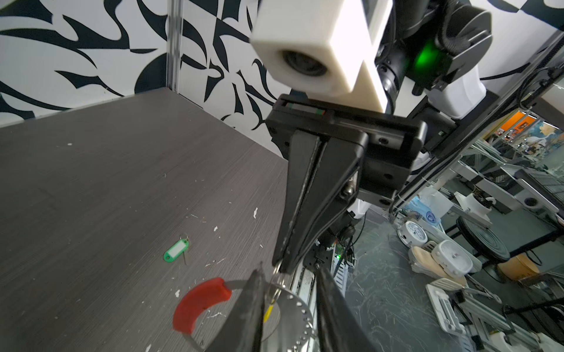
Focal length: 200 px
<question>I need to center on the green tag @ (177, 250). Shift left or right?
[1] left [2] right</question>
<answer>1</answer>
<question>How far must you still advance to be level with the green tag @ (177, 250)?
[1] 22 cm [2] 16 cm</question>
<answer>1</answer>
